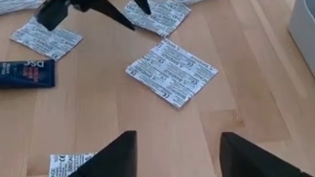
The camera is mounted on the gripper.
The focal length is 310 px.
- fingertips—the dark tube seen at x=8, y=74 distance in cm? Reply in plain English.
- 31.6 centimetres from the fingertips.
